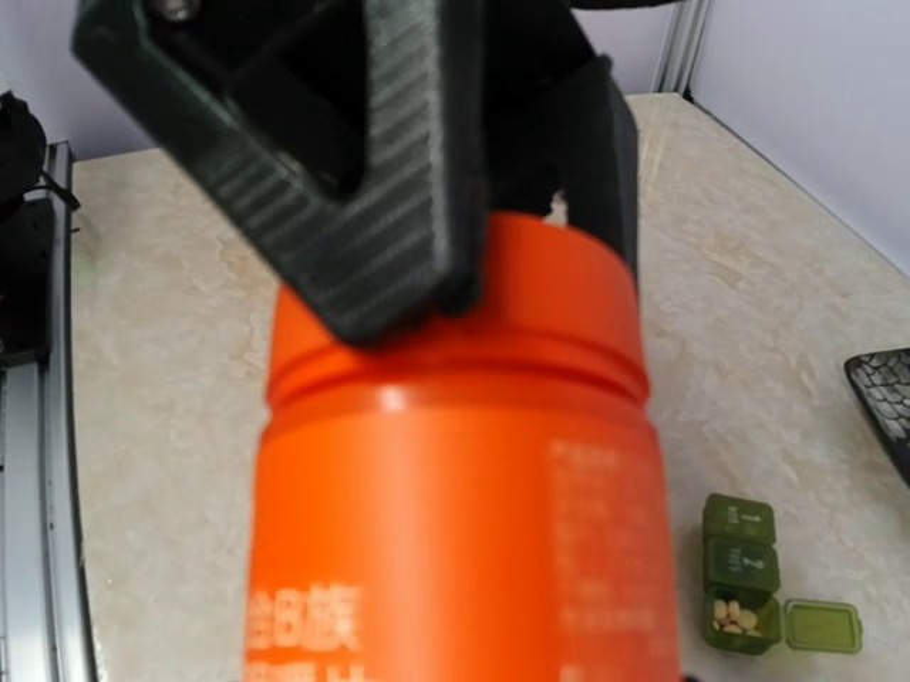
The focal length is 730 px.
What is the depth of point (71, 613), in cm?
33.3
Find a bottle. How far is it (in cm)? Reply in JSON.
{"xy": [459, 517], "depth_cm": 6.3}
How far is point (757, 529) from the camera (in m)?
0.377
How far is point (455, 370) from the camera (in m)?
0.070
